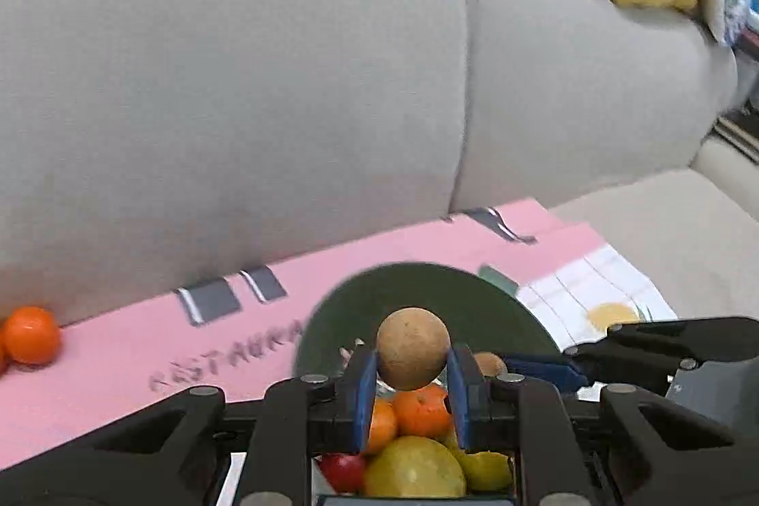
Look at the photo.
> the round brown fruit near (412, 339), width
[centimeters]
About 2 cm.
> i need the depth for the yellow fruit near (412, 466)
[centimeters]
About 26 cm.
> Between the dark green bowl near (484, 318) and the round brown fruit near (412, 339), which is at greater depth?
The dark green bowl.
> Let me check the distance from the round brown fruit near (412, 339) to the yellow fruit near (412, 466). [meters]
About 0.15 m.
